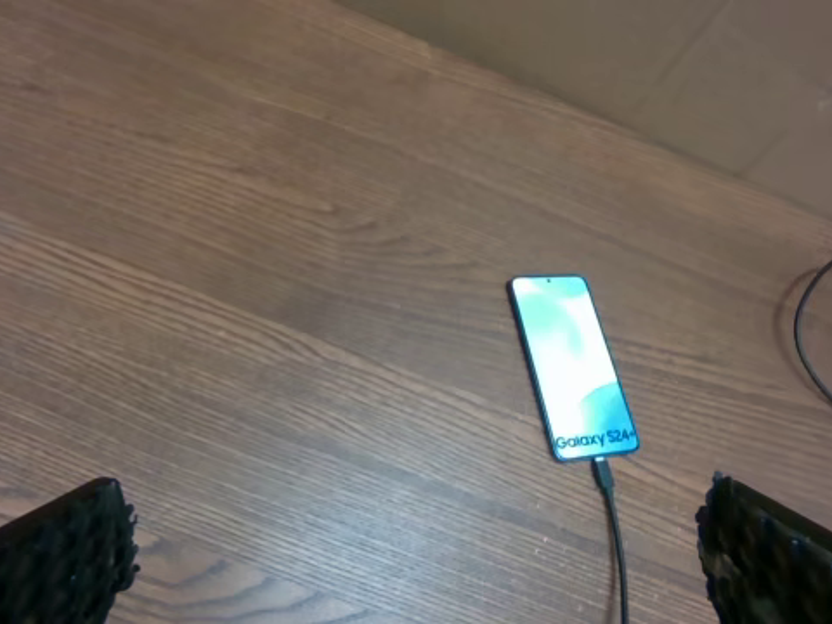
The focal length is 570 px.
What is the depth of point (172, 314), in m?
0.404
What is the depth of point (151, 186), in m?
0.447
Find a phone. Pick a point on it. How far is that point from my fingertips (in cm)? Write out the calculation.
Where the fingertips would meet: at (396, 512), depth ≈ 9.5 cm
Phone: at (579, 392), depth ≈ 44.9 cm
Ahead = object depth − fingertip depth = 44.9 − 9.5 = 35.4 cm
Right of the fingertips ≈ 14.3 cm
Down from the fingertips ≈ 3.0 cm
Distance = √(ahead² + right² + down²) = √(35.4² + 14.3² + 3.0²) = 38.3 cm
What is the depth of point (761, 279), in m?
0.570
